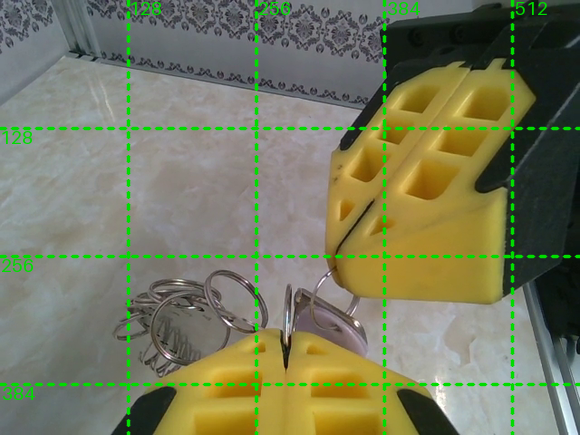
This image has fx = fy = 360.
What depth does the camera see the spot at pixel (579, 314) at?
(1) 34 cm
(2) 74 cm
1
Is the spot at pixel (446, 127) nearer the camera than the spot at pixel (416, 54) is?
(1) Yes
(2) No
1
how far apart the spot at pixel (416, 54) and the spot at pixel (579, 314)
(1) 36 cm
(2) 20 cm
1
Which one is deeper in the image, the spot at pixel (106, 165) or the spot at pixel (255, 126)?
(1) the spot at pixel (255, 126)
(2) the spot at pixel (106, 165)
1
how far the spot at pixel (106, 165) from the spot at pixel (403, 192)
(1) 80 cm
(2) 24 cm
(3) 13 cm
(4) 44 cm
4
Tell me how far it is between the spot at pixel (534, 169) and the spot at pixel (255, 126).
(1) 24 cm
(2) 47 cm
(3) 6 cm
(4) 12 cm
2
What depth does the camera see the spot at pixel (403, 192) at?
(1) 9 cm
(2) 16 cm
1
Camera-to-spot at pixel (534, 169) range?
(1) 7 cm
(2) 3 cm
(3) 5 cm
1
